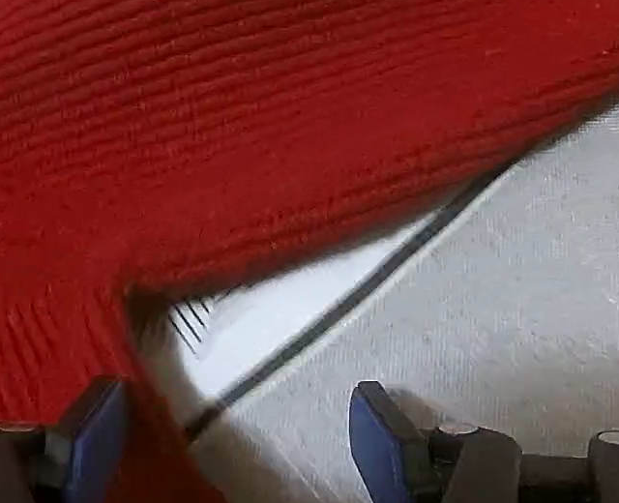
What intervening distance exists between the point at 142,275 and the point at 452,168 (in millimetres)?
80

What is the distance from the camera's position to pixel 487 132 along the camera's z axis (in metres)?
0.178

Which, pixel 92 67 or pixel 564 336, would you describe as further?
pixel 92 67

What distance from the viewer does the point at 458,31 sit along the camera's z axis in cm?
19.3

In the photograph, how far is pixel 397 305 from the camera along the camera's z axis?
179 mm

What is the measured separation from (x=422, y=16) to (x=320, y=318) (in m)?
0.088

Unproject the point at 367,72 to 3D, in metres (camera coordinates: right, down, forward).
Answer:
(0.016, -0.048, 0.191)

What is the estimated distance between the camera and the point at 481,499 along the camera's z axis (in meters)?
0.080

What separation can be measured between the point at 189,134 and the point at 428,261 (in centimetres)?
7.1

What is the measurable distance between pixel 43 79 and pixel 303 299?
0.095 metres

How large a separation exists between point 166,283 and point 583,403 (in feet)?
0.338

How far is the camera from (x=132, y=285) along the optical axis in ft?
0.544

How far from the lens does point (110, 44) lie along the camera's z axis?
19.0 centimetres

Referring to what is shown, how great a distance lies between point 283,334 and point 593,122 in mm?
101

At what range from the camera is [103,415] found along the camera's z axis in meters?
0.113

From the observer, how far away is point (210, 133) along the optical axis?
0.626 ft

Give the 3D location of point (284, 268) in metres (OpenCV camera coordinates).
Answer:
(-0.006, 0.004, 0.189)

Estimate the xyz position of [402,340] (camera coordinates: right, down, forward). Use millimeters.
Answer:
(23, 22, 175)

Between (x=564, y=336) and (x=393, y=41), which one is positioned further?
(x=393, y=41)

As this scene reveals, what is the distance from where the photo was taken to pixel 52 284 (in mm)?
164

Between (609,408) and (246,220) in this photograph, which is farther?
(246,220)
